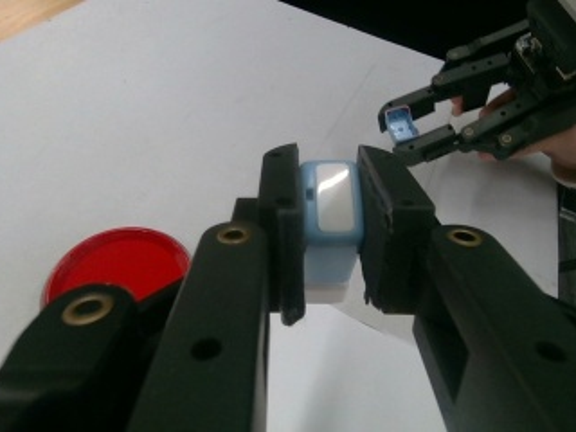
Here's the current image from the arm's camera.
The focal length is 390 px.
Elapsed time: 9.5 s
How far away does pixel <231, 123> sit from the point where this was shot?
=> 12.8 inches.
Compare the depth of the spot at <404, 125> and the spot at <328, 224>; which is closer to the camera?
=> The spot at <328, 224> is in front.
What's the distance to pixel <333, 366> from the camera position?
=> Looks like 8.5 inches.
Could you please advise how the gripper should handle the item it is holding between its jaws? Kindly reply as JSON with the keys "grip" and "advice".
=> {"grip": "gentle but firm", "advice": "Keep the item centred between both jaws, move it slowly, and lower it onto a flat surface before letting go."}
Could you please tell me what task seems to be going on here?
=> Handling small objects with grippers
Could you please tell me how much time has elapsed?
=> 9.5 s
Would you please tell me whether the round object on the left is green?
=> No, it isn't.
